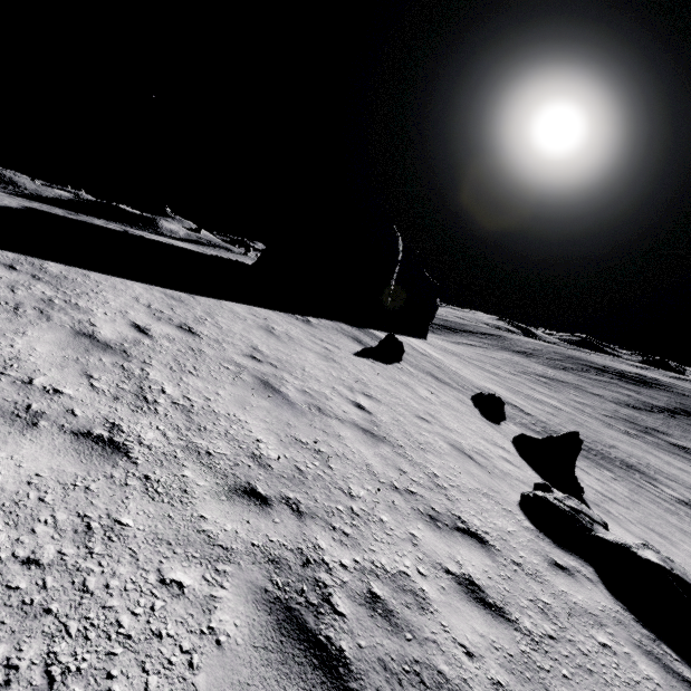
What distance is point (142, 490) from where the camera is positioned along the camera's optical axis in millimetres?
2830

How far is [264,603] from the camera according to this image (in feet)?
7.86

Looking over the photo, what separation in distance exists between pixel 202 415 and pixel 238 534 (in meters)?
1.79

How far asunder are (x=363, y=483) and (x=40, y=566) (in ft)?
10.3

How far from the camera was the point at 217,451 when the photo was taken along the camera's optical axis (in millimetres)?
3743

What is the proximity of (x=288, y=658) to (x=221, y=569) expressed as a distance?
694 mm

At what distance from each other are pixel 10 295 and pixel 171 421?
3.29 metres

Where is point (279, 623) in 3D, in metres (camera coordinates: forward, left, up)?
(2.31, 0.42, -1.78)

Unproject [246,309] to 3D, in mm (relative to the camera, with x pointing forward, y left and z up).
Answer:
(11292, 3123, 1122)

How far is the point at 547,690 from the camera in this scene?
2.75m

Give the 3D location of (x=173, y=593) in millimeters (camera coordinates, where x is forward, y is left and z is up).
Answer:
(2198, 1042, -1506)

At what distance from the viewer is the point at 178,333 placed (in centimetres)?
661

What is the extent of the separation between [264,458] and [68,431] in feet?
5.92

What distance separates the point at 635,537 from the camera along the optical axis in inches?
303

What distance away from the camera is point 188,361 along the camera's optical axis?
563 centimetres

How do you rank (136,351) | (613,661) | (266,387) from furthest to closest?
1. (266,387)
2. (136,351)
3. (613,661)

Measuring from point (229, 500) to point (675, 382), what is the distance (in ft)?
284

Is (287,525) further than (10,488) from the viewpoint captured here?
Yes

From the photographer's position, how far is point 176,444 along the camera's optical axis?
355cm

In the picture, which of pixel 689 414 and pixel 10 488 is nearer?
pixel 10 488

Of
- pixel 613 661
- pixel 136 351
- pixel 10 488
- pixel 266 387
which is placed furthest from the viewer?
pixel 266 387

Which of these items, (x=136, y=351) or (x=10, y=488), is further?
(x=136, y=351)

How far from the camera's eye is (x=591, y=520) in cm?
629
